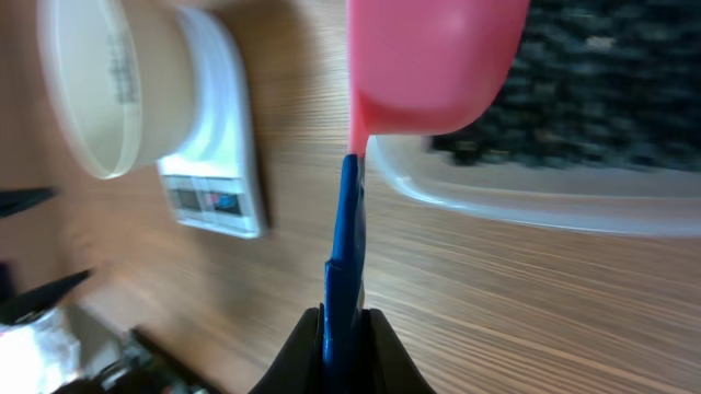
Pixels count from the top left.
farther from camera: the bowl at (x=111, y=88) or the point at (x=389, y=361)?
The bowl at (x=111, y=88)
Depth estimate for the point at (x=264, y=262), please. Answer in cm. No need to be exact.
37 centimeters
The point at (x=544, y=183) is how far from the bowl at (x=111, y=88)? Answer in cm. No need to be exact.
40 centimeters
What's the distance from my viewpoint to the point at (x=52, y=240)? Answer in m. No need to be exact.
0.88 meters
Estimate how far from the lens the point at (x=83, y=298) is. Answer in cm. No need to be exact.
91 centimeters
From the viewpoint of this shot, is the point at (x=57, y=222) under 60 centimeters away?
No
